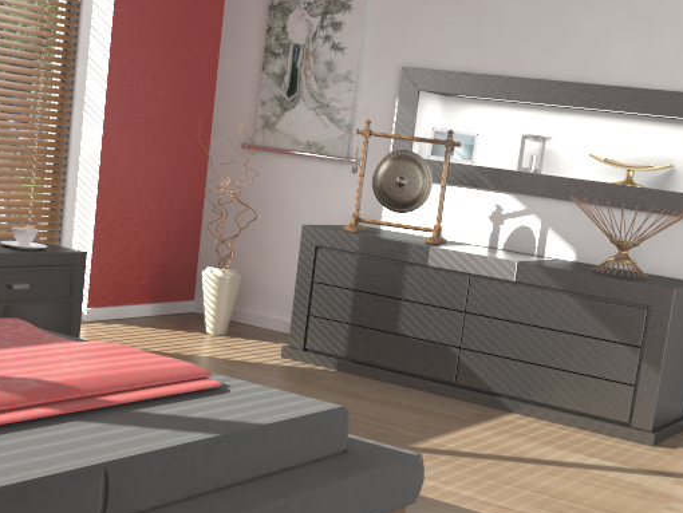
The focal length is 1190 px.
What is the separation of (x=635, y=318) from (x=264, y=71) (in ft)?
8.08

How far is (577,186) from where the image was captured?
519cm

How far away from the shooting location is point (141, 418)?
107 inches

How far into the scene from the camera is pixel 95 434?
2.54 meters

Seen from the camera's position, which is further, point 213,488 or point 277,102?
point 277,102

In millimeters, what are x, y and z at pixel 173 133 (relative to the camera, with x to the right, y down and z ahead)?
(-838, -612, 6024)

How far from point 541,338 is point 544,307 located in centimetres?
12

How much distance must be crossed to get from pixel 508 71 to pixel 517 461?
2.07 meters

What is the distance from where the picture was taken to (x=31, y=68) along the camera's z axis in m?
5.45

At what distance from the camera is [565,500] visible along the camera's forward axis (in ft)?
11.7

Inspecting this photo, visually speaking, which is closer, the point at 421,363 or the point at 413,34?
the point at 421,363

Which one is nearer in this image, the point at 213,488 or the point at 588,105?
the point at 213,488

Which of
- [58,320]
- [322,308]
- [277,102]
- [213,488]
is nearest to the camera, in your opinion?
[213,488]

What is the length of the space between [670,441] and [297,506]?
2364 millimetres

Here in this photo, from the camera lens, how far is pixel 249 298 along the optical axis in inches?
243

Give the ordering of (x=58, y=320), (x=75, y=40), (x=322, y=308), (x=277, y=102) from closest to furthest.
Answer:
(x=58, y=320), (x=322, y=308), (x=75, y=40), (x=277, y=102)

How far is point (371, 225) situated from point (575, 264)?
1.16m

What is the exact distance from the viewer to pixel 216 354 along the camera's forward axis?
525cm

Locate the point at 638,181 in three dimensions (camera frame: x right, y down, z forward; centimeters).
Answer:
(133, -34, 532)

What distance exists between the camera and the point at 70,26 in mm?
5625

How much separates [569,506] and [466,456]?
1.77ft

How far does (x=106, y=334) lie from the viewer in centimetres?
541

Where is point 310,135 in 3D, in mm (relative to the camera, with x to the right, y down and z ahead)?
(-154, -592, 5930)
